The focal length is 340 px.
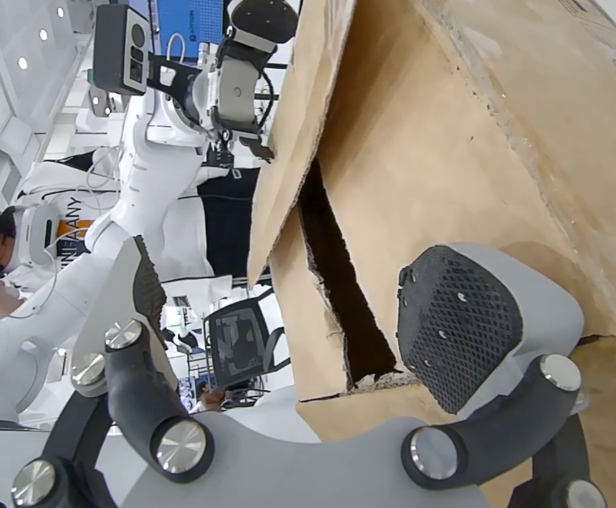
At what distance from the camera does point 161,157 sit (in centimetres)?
46.8

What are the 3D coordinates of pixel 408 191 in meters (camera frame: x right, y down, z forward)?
(0.036, -0.023, 0.128)

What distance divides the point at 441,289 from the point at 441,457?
0.134ft

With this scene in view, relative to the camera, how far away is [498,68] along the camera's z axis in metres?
0.11

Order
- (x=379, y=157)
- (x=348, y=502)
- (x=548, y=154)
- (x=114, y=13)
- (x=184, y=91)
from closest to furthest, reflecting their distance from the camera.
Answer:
(x=348, y=502)
(x=548, y=154)
(x=379, y=157)
(x=114, y=13)
(x=184, y=91)

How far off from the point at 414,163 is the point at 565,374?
83 mm

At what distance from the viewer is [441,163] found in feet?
0.37

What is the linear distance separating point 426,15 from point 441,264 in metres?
0.11

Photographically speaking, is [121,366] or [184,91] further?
[184,91]

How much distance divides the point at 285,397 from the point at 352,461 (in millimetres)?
554

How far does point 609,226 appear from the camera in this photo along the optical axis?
0.10 m

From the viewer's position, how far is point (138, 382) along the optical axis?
7.5 cm

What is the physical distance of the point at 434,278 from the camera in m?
0.09

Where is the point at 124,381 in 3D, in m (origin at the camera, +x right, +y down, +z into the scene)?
(-0.039, 0.027, 0.075)

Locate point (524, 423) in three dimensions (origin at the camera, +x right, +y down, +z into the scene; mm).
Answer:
(39, 31, 62)

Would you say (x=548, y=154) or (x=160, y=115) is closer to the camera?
(x=548, y=154)

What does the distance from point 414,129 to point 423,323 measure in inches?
2.89

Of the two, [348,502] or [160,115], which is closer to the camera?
[348,502]

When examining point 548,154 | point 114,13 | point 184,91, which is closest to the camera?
point 548,154

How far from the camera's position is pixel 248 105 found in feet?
1.04

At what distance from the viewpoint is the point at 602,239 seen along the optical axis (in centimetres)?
9.4

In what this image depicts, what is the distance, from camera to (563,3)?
15.7cm

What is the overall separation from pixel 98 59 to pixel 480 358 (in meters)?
0.34
